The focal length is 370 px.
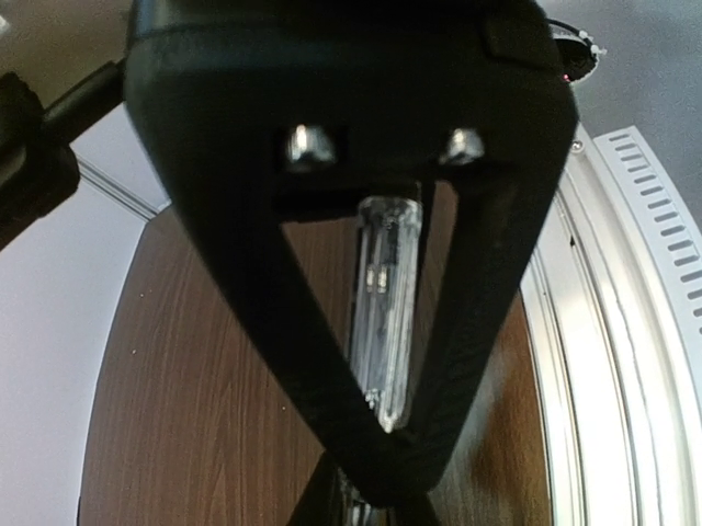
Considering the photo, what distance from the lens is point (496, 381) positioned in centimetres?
20.5

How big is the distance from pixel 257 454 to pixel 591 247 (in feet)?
0.978

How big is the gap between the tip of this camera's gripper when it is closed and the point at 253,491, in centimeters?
22.9

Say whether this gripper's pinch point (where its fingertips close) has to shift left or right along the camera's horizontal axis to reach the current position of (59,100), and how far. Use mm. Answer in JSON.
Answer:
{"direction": "left", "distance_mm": 58}

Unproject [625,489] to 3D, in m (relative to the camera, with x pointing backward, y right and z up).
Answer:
(-0.135, 0.138, -0.112)

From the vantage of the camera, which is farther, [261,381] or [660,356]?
[261,381]

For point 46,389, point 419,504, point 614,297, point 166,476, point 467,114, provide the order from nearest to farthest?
point 467,114 → point 419,504 → point 614,297 → point 166,476 → point 46,389

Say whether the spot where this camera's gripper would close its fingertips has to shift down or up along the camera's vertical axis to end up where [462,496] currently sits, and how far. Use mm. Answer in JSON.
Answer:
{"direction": "down", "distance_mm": 77}

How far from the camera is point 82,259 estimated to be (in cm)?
61.0

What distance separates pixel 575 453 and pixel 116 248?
0.845m

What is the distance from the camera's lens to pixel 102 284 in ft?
2.084

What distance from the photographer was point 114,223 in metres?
0.693

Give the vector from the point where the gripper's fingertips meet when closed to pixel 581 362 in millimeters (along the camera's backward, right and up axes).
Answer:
(-88, 125, 3)

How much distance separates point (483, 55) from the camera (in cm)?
4.2

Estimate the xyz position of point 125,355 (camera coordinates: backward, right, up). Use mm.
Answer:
(-510, -383, -133)

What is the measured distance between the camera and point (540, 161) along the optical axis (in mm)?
50

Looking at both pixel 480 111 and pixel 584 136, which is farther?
pixel 584 136

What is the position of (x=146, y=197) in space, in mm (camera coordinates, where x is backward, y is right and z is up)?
(-752, -499, 178)

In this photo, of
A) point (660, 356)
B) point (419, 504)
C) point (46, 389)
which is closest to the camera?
point (419, 504)

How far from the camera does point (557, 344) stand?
0.635ft

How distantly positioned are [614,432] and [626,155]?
19.1 centimetres

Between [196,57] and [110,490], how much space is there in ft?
1.949

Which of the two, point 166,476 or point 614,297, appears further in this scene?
point 166,476

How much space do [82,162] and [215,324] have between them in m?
0.588

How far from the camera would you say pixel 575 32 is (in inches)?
11.35

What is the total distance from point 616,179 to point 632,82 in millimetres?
112

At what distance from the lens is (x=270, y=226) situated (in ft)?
0.140
